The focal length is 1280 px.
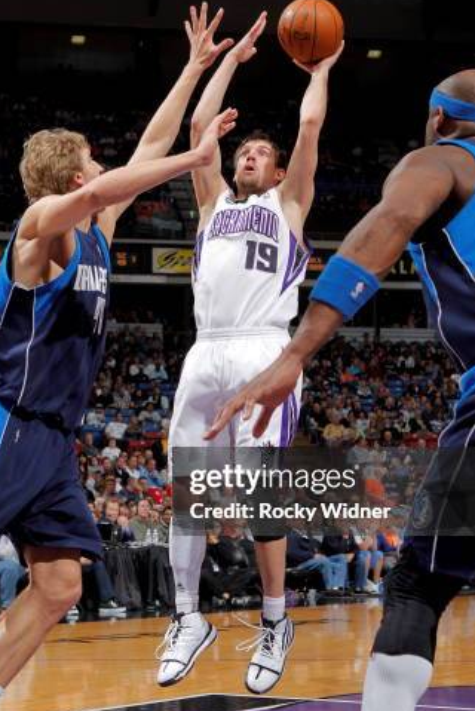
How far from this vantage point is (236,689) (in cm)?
725

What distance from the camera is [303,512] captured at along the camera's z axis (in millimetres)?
15569

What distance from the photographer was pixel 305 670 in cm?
836

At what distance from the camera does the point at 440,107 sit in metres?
3.72

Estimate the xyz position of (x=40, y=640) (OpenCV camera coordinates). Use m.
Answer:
(-0.71, 1.02, 4.61)

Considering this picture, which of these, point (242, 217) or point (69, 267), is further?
point (242, 217)

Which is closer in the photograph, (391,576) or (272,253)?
(391,576)

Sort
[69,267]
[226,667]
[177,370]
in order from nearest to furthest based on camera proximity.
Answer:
[69,267]
[226,667]
[177,370]

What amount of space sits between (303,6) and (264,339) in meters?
1.58

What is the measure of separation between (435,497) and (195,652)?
8.21 feet

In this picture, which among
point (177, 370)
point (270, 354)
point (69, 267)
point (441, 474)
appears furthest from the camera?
point (177, 370)

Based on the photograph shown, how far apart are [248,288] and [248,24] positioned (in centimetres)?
2200

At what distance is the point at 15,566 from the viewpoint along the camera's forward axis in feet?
39.8

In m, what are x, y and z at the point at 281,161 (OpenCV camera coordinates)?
(0.23, -1.00, 6.55)

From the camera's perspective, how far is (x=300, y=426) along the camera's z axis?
22.5m

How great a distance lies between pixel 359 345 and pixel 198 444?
21.7 metres

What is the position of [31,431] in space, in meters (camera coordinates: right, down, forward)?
(-0.74, 0.27, 4.60)

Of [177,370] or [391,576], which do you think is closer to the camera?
[391,576]

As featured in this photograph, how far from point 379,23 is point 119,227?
24.9 ft

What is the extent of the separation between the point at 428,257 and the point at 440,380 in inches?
867

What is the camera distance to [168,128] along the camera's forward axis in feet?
18.4

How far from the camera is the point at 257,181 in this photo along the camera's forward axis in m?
6.17

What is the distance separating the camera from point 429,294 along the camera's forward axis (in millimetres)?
3627
